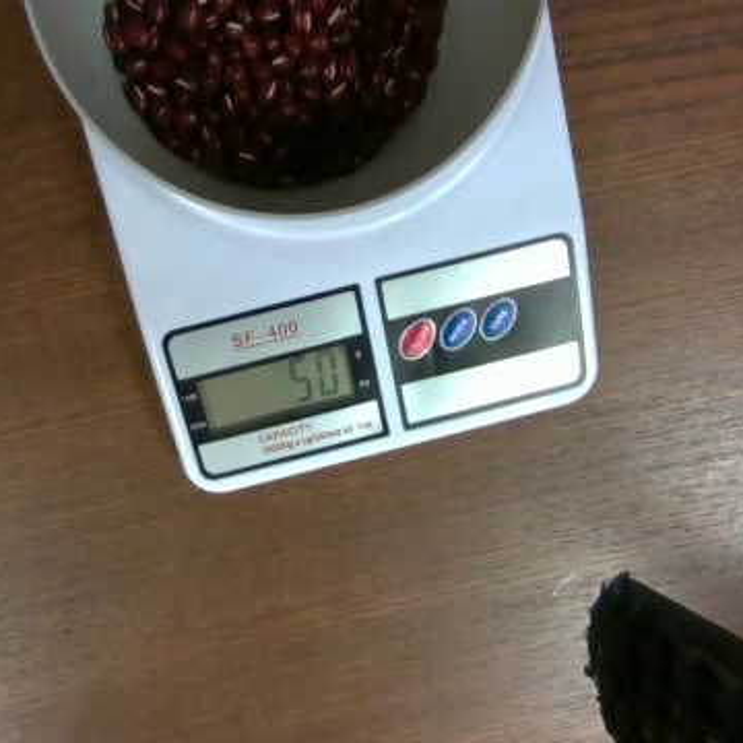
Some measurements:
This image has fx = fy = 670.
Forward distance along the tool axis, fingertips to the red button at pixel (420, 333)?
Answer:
Close to 14.2 centimetres.
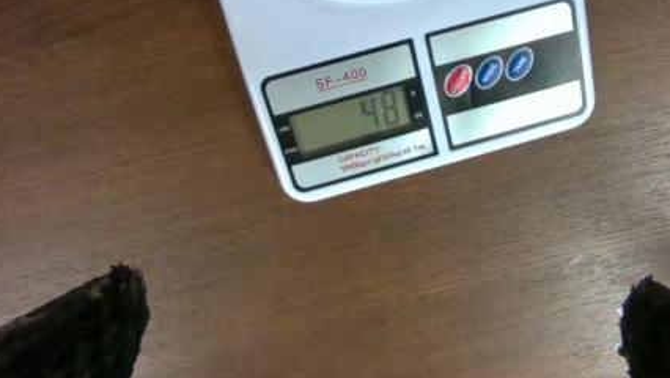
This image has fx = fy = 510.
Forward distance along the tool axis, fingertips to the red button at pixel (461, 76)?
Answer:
Close to 14.5 centimetres.
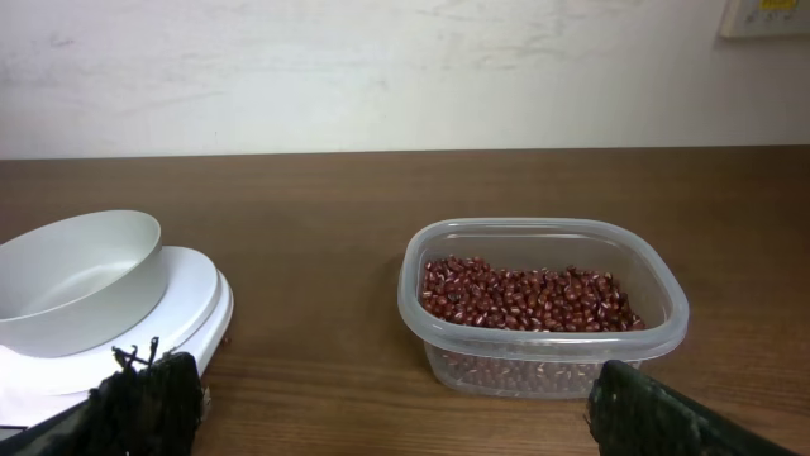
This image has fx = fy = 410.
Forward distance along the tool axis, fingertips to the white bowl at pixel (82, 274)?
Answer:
Close to 20.4 centimetres.
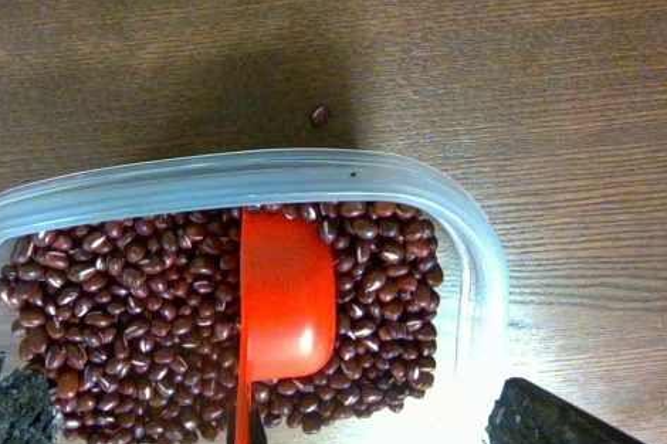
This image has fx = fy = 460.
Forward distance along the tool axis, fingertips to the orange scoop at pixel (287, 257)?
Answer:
Close to 5.0 centimetres.
